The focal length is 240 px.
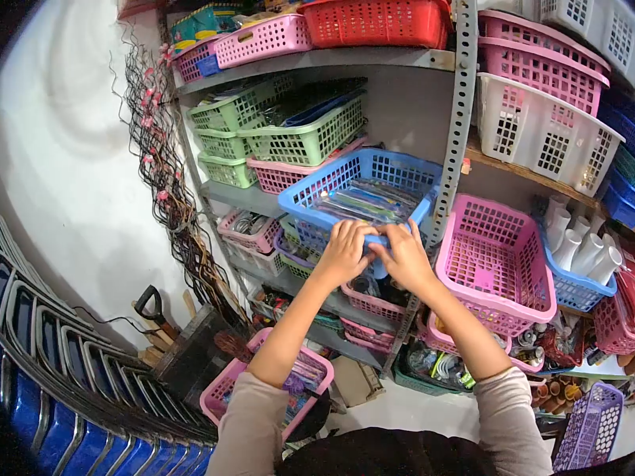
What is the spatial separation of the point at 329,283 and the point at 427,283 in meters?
0.166

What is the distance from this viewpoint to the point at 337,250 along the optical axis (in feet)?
1.390

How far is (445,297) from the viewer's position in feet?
1.099

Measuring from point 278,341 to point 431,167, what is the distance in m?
0.630

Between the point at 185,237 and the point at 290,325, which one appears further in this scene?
the point at 185,237

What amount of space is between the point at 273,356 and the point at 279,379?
4.9cm

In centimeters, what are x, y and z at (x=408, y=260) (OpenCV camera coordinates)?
(14.1, 3.5, 35.9)

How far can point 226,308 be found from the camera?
1287 millimetres

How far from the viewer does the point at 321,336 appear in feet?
4.489

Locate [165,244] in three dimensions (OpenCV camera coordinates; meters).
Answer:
(-0.658, 0.028, 0.899)

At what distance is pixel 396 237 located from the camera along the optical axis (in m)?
0.369

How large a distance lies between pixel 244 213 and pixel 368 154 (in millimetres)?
663

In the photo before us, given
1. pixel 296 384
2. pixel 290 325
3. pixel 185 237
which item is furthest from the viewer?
pixel 185 237

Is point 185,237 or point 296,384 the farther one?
point 185,237

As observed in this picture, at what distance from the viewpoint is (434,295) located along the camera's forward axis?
0.337 metres

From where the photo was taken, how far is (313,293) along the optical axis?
41.4 centimetres

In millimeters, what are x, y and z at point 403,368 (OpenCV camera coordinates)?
(448, 702, 1110)

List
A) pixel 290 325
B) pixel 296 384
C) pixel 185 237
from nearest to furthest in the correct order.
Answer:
pixel 290 325 < pixel 296 384 < pixel 185 237

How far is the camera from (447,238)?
50.7 cm

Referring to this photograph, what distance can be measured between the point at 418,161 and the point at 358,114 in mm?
285

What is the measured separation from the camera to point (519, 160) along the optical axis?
0.334 meters

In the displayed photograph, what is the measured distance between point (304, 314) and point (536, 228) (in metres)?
0.717
